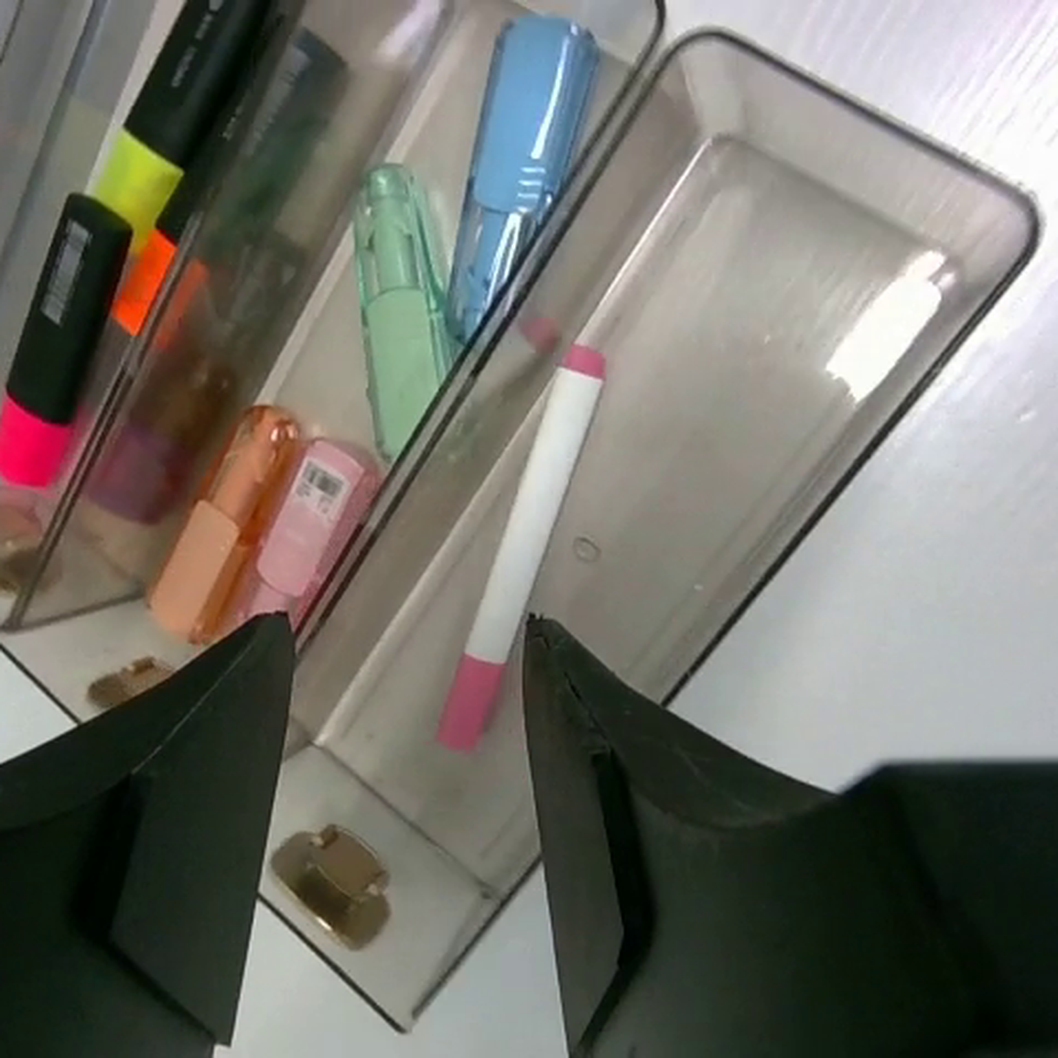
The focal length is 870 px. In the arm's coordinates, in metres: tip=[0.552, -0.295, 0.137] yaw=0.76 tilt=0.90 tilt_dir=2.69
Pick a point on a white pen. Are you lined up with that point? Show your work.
White pen: pixel (523, 530)
Spot straight below the gripper: (571, 575)
Gap right in the image ≈ -0.013 m
Gap up in the image ≈ 0.012 m
Image right, in the arm's axes = (cos(yaw), sin(yaw)) = (cos(0.76), sin(0.76)) = (0.725, 0.689)
Image up, in the arm's axes = (-sin(yaw), cos(yaw)) = (-0.689, 0.725)
Move = gap right * image right + gap up * image up = -0.013 * (0.725, 0.689) + 0.012 * (-0.689, 0.725) = (-0.018, 0.000) m
New position = tip + move = (0.552, -0.295) + (-0.018, 0.000) = (0.534, -0.295) m
Length of the move = sqrt((-0.018)^2 + 0.000^2) = 0.018 m
Lined up (within 0.02 m)? 0.018 < 0.02, so yes
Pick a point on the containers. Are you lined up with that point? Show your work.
Containers: pixel (783, 131)
Spot straight below the gripper: (571, 575)
Gap right in the image ≈ 0.058 m
Gap up in the image ≈ 0.105 m
Image right, in the arm's axes = (cos(yaw), sin(yaw)) = (cos(0.76), sin(0.76)) = (0.725, 0.689)
Image up, in the arm's axes = (-sin(yaw), cos(yaw)) = (-0.689, 0.725)
Move = gap right * image right + gap up * image up = 0.058 * (0.725, 0.689) + 0.105 * (-0.689, 0.725) = (-0.030, 0.116) m
New position = tip + move = (0.552, -0.295) + (-0.030, 0.116) = (0.522, -0.179) m
Length of the move = sqrt((-0.030)^2 + 0.116^2) = 0.120 m
Lined up (within 0.02 m)? 0.120 >= 0.02, so no
